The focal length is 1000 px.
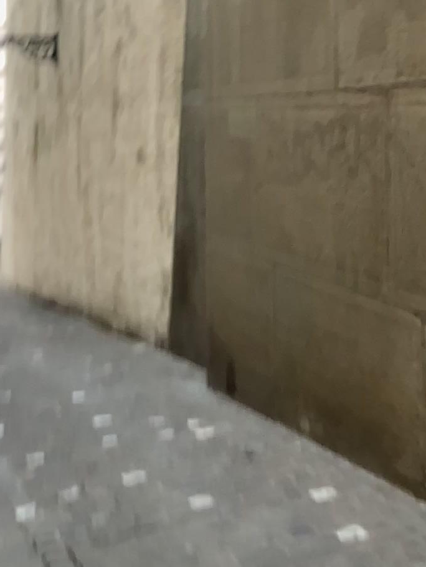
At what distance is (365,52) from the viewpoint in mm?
3966

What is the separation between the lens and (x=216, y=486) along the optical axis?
4.31 m

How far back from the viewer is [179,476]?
4.49 meters

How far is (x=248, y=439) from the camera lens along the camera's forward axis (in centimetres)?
498

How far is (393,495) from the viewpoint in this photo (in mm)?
4016

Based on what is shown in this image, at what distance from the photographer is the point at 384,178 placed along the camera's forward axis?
3.95m

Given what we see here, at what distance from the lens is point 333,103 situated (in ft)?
14.1

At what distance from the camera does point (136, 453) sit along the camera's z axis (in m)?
4.92

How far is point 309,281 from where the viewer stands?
189 inches
